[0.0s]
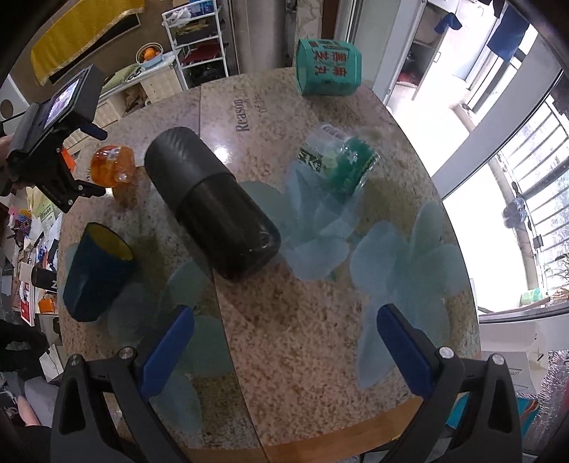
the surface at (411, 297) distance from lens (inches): 8.7
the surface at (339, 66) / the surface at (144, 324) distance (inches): 17.3
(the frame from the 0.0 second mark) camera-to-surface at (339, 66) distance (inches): 9.5
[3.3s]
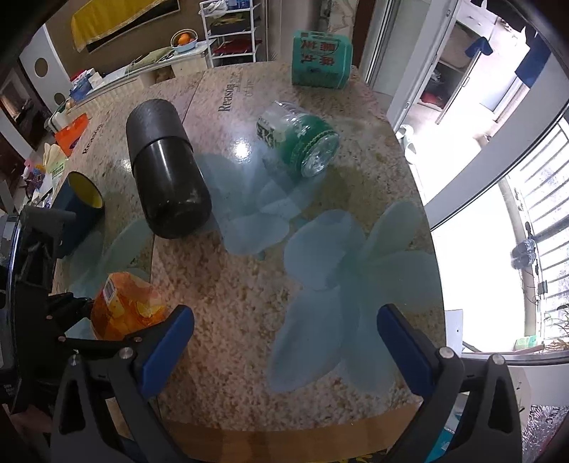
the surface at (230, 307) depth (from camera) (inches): 7.7
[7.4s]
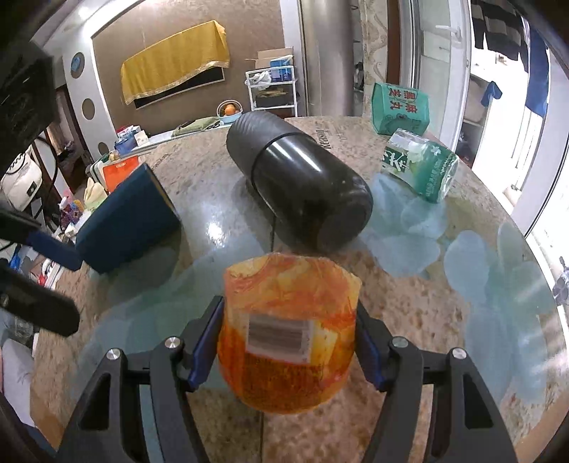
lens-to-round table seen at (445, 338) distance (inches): 4.4
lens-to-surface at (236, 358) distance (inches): 3.3
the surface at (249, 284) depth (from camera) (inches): 3.7
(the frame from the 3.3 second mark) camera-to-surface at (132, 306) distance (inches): 5.1
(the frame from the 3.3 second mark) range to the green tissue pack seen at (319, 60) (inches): 9.3
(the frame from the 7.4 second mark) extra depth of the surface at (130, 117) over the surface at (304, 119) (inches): 46.3
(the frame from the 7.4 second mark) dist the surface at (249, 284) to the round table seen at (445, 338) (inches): 5.4
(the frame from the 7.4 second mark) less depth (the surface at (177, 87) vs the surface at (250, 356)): surface at (250, 356)
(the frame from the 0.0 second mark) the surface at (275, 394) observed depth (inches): 7.5
